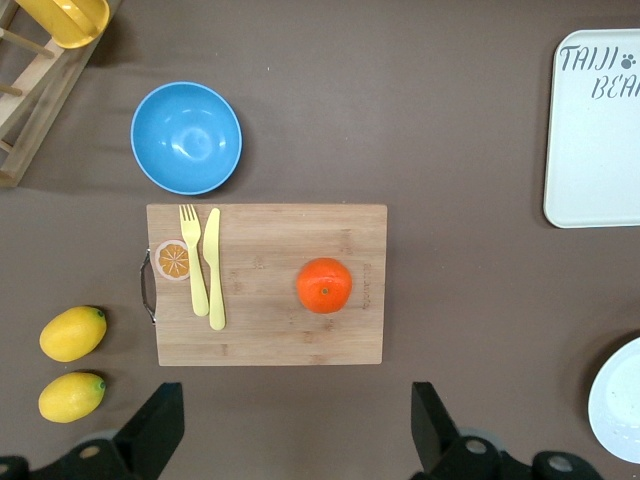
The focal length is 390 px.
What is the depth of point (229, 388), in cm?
58.4
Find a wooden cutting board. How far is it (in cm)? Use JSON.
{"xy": [267, 240], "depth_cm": 53.3}
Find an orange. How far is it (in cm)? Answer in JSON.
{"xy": [323, 284], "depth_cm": 48.7}
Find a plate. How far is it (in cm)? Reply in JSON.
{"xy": [614, 397], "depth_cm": 59.8}
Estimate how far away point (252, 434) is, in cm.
59.8
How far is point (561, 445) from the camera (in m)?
0.623
